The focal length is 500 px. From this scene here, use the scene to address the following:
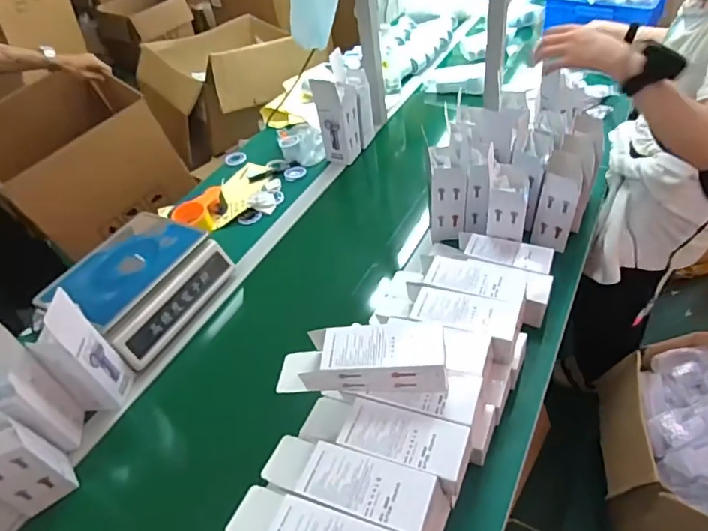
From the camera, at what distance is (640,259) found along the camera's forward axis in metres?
1.07

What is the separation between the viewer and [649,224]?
3.351 feet

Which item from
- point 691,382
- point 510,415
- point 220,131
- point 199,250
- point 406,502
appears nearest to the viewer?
point 406,502

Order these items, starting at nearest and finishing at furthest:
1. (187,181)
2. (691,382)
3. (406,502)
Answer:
(406,502) < (691,382) < (187,181)

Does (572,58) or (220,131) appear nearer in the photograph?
(572,58)

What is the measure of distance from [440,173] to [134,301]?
0.62 meters

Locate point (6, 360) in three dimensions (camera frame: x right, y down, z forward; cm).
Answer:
(-50.5, 13.8, 77.8)

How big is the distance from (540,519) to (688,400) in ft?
1.68

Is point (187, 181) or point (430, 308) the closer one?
point (430, 308)

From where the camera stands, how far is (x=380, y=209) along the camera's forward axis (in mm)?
1629

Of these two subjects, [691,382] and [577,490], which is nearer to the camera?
[691,382]

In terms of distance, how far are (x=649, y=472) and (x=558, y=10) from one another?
1.48 metres

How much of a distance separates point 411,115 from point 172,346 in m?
1.10

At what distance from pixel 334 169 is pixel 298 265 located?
274 mm

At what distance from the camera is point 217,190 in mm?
1248

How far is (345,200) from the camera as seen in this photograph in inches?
56.47

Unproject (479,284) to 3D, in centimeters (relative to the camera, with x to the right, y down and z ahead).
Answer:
(20.5, 3.1, 80.6)

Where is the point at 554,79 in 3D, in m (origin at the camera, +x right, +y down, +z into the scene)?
(0.470, -0.437, 1.146)

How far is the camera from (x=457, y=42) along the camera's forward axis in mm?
1806

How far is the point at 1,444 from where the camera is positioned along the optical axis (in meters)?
0.70

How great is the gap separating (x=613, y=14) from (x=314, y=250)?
47.74 inches

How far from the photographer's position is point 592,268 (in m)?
1.13

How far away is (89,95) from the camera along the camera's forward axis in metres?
1.46
